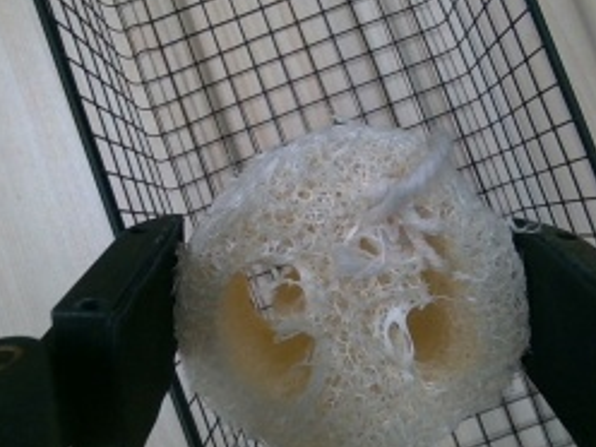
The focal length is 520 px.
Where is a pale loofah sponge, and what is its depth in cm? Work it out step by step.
Pixel: (352, 294)
Endpoints: (189, 372), (505, 226)
Apparent size = √((505 - 189)² + (372 - 226)²) = 348 px
Physical size ≈ 5.3 cm
Depth = focal length × physical size / apparent size = 520 × 5.3 / 348 = 7.9 cm
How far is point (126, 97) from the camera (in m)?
0.247
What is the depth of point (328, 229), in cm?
7.2
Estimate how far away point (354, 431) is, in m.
0.077
